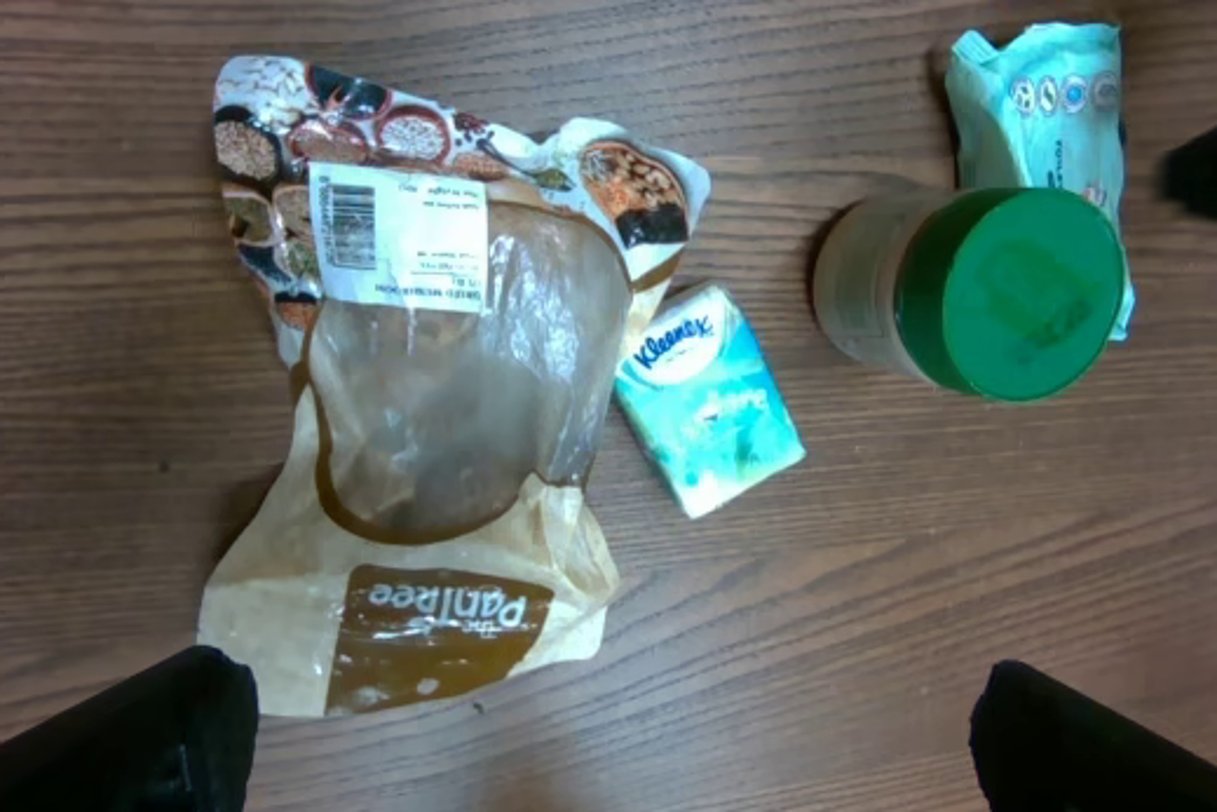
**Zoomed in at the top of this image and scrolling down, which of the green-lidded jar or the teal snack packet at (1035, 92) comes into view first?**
the teal snack packet

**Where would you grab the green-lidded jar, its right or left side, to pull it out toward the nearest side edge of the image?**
right

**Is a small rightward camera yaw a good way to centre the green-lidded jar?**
yes

